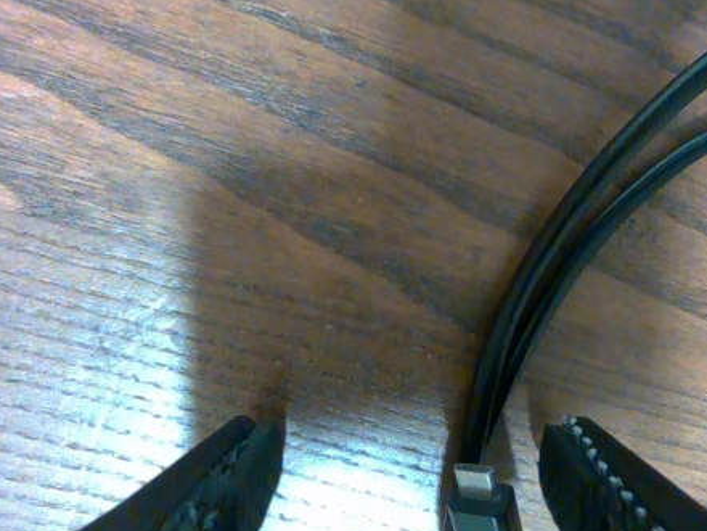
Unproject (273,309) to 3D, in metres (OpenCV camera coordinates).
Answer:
(-0.014, 0.008, 0.097)

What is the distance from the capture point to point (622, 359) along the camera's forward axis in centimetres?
9.8

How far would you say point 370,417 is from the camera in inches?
3.93

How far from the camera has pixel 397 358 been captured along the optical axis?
98mm

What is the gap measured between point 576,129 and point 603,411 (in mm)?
55

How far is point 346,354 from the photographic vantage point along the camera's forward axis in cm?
9.8

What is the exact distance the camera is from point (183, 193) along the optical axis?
94 millimetres

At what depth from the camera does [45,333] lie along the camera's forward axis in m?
0.098

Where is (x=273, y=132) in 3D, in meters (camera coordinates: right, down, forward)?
(-0.013, -0.023, 0.092)

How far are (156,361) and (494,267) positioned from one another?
64 mm

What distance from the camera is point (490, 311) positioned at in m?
0.096

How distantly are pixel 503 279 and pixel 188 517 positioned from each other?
0.206 ft

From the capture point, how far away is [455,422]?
100 millimetres

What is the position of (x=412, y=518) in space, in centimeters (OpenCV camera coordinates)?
(1.2, 5.0, 10.3)

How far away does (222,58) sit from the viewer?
9.0 cm

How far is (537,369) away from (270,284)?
5.3 cm

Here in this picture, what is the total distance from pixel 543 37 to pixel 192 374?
87 millimetres
